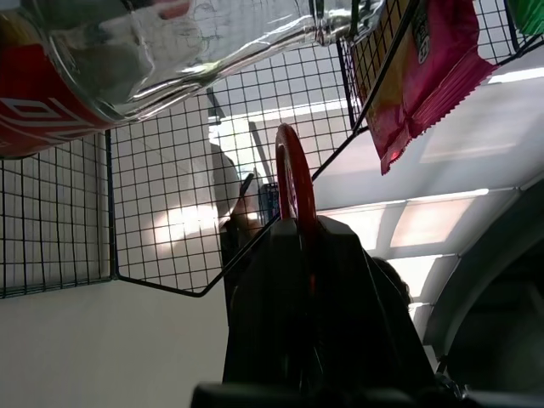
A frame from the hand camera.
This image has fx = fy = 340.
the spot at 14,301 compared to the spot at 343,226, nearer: The spot at 343,226.
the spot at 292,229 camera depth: 3.2 inches.
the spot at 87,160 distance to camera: 9.7 inches.
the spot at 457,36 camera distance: 4.3 inches.
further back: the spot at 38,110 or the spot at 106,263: The spot at 106,263.
